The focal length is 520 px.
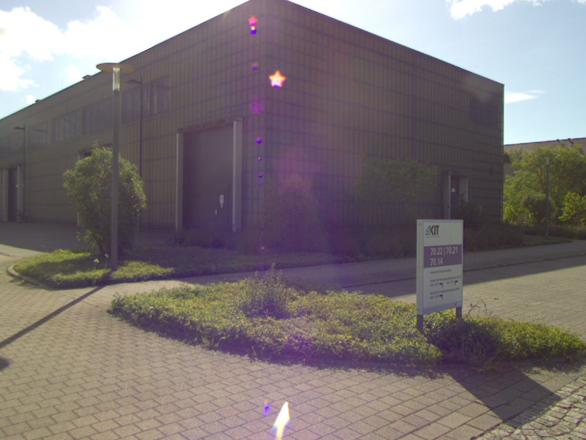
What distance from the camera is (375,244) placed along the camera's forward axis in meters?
16.5

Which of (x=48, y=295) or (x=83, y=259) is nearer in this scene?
(x=48, y=295)

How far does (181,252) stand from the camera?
48.2ft

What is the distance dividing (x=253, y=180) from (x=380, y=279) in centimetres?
1256

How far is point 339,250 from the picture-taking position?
1524 centimetres

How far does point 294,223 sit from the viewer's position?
16457mm

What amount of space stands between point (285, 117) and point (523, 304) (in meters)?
15.9

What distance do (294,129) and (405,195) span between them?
617 cm

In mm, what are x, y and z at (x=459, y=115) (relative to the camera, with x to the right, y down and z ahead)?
(10218, -6251, 32832)

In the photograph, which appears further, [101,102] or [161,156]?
[101,102]

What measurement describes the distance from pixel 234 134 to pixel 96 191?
10.9 meters

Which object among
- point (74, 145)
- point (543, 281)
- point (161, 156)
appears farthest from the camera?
point (74, 145)

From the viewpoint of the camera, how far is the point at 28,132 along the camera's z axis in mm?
44615

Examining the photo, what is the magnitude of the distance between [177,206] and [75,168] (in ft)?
44.7

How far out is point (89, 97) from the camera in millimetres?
35023

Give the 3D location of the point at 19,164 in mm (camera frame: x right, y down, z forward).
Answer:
(-24962, -4802, 45742)

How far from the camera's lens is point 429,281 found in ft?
19.2

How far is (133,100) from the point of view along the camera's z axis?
1200 inches

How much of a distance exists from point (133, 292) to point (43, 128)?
1530 inches

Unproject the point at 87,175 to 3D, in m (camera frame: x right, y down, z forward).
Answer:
(-5.47, -1.12, 13.46)

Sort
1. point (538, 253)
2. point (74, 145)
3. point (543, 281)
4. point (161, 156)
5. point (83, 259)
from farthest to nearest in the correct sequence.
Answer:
point (74, 145), point (161, 156), point (538, 253), point (83, 259), point (543, 281)

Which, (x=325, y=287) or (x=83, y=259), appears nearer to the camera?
(x=325, y=287)

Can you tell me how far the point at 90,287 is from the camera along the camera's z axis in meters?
9.06
